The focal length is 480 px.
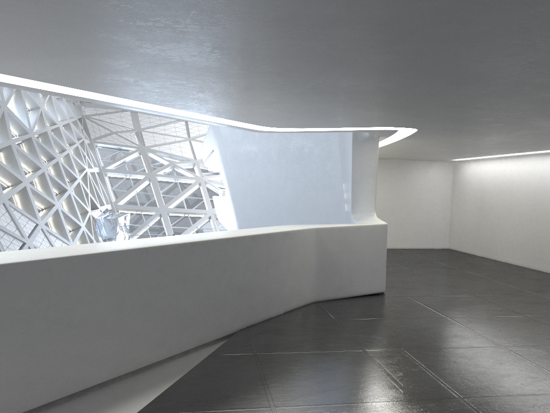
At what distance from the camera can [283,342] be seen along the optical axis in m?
7.83

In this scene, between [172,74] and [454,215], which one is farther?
[454,215]

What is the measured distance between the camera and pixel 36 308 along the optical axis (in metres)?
5.34

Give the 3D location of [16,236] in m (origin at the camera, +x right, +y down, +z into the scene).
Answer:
(-12.04, 1.39, 22.17)

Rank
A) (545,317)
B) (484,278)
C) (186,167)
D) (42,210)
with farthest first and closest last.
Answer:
(186,167)
(42,210)
(484,278)
(545,317)

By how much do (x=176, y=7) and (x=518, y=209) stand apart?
16299 mm

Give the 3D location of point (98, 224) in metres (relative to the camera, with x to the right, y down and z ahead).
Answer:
(-14.29, 1.45, 38.47)

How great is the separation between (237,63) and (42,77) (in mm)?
2422

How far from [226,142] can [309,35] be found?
18.6 metres

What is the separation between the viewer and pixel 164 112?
797 centimetres

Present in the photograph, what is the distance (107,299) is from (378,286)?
7.21 m

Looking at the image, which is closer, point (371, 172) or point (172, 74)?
point (172, 74)

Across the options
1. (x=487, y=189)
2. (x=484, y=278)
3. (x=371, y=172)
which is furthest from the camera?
(x=487, y=189)

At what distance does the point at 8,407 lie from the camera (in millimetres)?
5132

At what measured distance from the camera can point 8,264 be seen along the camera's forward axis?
200 inches

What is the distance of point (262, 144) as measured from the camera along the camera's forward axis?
791 inches

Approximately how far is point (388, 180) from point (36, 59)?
56.5ft

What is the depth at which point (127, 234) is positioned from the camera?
1729 inches

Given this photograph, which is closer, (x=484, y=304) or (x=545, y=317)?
(x=545, y=317)

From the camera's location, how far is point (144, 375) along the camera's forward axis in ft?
21.7

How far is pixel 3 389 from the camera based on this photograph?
507 centimetres

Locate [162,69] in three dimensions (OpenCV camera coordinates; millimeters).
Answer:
(-1243, -1510, 5261)

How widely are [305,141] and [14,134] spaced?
74.9 ft
